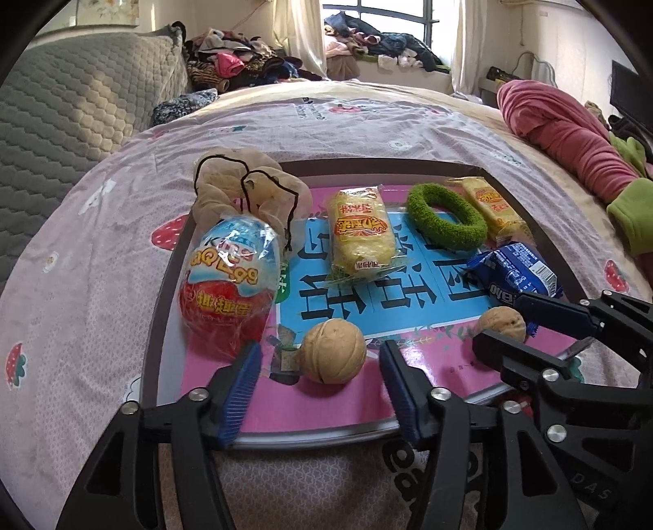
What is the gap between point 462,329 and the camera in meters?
0.141

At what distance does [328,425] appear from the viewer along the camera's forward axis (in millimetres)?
111

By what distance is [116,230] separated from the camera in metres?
0.214

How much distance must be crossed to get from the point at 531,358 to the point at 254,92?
1.277 m

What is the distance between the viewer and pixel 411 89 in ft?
3.287

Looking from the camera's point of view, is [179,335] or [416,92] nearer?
[179,335]

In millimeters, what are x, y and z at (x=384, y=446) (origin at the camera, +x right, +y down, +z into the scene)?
(31, 84, 104)

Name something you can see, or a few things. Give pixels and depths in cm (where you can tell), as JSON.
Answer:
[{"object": "egg-shaped toy pack", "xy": [229, 285], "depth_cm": 11.0}, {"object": "green ring", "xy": [447, 222]}, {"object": "dark-framed tray", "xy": [367, 164], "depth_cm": 23.4}, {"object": "mesh drawstring pouch", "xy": [244, 191]}]

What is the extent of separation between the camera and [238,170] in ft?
0.567

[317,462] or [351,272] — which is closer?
[317,462]

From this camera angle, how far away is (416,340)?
138mm

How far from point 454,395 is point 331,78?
2538 millimetres

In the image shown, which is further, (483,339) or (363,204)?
(363,204)

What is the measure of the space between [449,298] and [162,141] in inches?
23.04

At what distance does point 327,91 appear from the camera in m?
0.778

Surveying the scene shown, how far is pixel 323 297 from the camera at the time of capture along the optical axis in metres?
0.160

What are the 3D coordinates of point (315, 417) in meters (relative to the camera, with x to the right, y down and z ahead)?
(-0.004, 0.069, 0.113)

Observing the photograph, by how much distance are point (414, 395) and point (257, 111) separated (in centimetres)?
61.0
